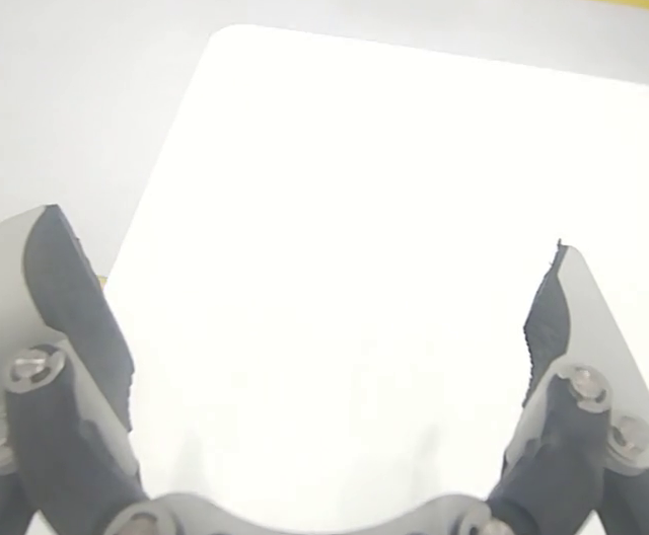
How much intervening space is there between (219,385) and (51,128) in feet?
3.919

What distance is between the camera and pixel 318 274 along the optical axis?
0.291m

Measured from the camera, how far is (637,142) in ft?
1.196

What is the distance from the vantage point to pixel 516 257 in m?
0.307

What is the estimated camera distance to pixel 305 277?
0.290 m

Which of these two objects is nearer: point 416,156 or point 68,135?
point 416,156

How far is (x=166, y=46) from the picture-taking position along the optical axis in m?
1.364

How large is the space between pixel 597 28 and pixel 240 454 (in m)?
1.893

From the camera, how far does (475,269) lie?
0.988ft

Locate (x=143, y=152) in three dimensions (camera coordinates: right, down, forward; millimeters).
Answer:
(-441, -280, 1161)

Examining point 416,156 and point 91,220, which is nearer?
point 416,156

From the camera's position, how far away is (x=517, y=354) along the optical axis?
27.6 centimetres

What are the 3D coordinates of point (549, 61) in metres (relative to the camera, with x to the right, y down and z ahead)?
(0.705, -0.644, 1.455)

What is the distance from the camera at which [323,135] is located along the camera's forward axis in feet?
1.130

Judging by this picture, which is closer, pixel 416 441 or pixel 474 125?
pixel 416 441

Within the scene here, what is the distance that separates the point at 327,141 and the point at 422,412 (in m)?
0.192

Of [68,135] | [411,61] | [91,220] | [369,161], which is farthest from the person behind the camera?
[68,135]

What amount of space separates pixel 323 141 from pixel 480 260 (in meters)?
0.135

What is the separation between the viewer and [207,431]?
24.6cm

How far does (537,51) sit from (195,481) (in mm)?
1648

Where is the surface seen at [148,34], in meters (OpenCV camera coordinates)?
(-0.527, -0.694, 1.387)

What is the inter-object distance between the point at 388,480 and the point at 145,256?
0.181 metres

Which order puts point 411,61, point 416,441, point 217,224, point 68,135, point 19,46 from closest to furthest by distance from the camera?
point 416,441, point 217,224, point 411,61, point 68,135, point 19,46
